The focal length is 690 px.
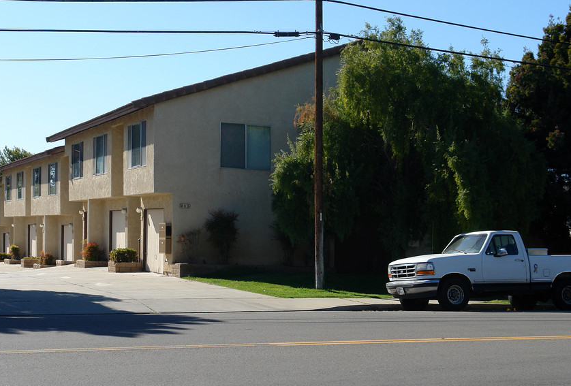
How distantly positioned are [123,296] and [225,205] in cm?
869

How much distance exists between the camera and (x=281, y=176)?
2189 cm

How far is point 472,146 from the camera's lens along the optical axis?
19.3m

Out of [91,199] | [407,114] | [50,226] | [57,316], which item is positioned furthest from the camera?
[50,226]

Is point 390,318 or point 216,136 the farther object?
point 216,136

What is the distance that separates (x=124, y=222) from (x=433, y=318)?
19.0 m

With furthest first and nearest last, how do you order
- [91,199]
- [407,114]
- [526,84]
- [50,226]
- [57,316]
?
[50,226]
[91,199]
[526,84]
[407,114]
[57,316]

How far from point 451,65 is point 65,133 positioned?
1913 cm

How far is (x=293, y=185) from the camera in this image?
2195 cm

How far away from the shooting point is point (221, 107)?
2568 centimetres

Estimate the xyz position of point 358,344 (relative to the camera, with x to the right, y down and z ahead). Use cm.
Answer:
(105, 220, 1008)

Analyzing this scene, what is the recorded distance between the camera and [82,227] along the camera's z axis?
3525cm

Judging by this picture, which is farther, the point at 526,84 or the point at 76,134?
the point at 76,134

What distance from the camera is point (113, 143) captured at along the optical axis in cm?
2885

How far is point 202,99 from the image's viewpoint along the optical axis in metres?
25.4

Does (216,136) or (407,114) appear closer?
(407,114)

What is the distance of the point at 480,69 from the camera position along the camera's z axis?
21027 mm

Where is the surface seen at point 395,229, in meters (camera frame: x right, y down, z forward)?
(3.35, 1.10, 21.19)

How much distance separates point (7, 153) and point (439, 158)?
217 ft

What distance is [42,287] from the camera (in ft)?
66.9

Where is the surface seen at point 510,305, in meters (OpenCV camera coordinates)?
(5.72, 2.86, 17.77)

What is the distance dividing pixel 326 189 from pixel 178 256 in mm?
6640

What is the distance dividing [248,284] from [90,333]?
34.5ft
